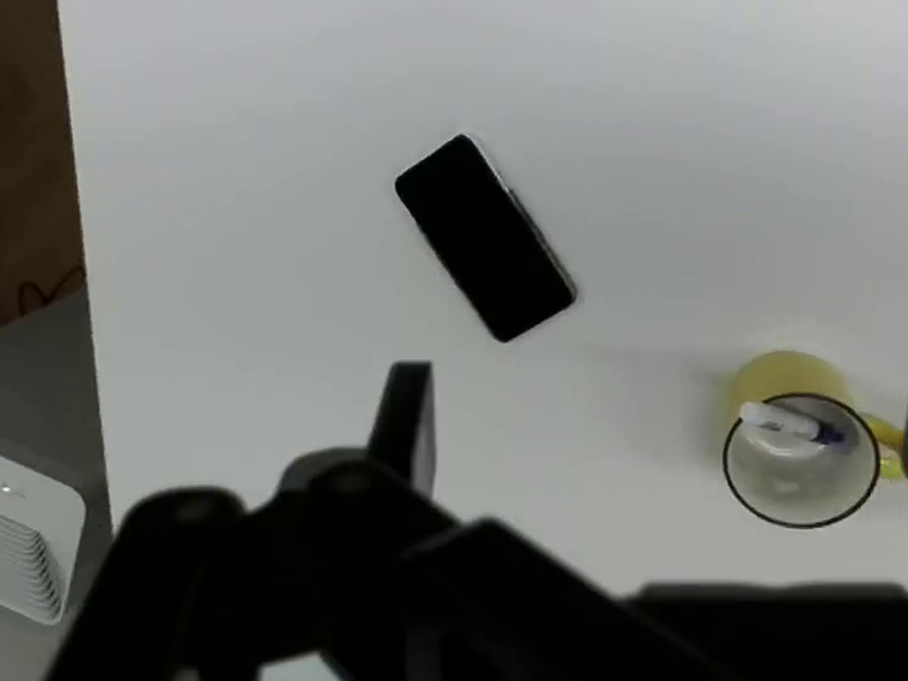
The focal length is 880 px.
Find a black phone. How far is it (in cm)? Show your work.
Pixel: (491, 251)
Endpoints: (429, 156), (540, 322)
Apparent size = √((540 − 429)² + (322 − 156)²) = 200 px
True size ≈ 14.6 cm
Distance from the camera = focal length × true size ÷ apparent size = 880 × 14.6 ÷ 200 = 64.2 cm
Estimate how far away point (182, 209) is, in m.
0.696
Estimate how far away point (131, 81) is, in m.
0.670
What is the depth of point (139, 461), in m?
0.782
